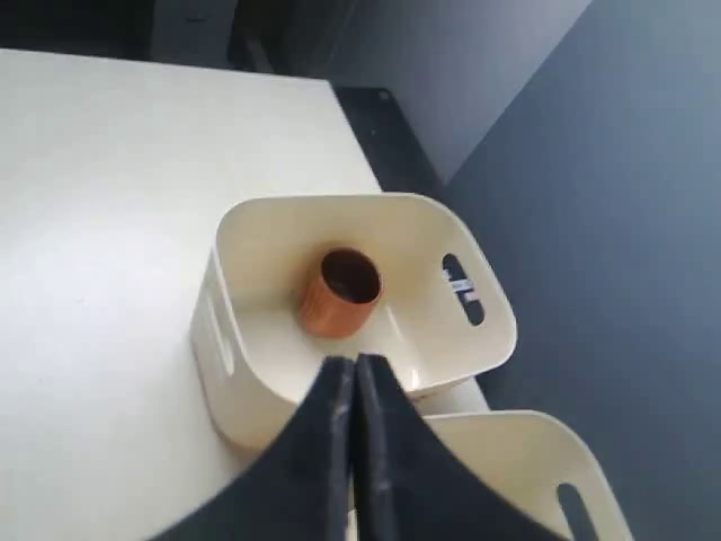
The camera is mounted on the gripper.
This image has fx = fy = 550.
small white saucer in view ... 0.
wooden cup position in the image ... (339, 292)
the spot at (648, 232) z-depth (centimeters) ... 74.2
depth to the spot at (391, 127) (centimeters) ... 120.9
